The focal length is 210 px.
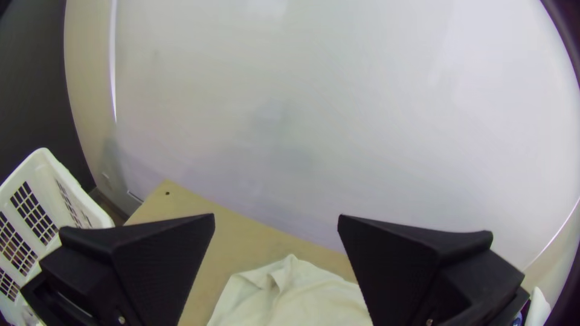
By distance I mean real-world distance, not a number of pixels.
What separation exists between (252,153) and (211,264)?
0.231 metres

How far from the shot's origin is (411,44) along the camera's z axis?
8.44 inches

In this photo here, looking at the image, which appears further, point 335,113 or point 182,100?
point 182,100

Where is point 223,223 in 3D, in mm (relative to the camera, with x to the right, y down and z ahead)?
(-79, 86, 302)

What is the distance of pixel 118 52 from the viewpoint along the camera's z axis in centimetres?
36.9

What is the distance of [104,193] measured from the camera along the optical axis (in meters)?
0.976

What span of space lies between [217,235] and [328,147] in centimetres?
23.3

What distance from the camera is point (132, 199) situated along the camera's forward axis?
759mm

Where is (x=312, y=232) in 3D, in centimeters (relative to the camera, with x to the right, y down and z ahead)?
(8.9, 15.8, 47.9)

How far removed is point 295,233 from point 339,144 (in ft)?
0.859

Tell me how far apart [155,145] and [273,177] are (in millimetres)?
336

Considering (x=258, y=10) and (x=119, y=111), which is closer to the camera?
(x=258, y=10)

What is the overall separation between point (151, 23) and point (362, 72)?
1.386ft

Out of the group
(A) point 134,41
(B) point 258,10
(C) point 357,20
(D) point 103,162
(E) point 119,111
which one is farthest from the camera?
(D) point 103,162

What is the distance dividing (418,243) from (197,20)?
410 mm

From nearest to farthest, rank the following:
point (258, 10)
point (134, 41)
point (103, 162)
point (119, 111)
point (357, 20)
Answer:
point (357, 20)
point (258, 10)
point (134, 41)
point (119, 111)
point (103, 162)

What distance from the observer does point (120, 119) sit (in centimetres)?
50.7

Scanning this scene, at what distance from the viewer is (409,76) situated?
0.793ft

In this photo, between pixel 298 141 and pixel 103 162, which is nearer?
pixel 298 141

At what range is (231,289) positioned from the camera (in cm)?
22.8

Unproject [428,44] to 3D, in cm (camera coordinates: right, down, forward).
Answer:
(22.3, -17.9, 20.2)

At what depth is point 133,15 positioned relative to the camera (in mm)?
297

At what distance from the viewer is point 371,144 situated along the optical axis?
325 mm
